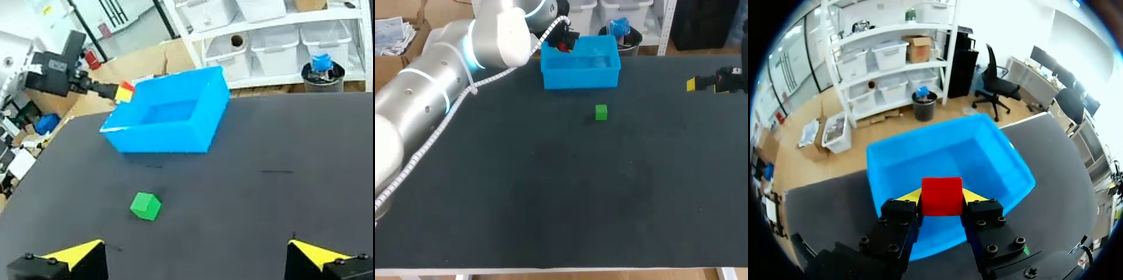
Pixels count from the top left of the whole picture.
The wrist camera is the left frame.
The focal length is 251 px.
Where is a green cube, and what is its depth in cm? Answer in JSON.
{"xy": [146, 204], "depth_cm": 35.0}
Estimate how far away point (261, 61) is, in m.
1.455
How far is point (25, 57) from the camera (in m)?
0.273
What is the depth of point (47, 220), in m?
0.461
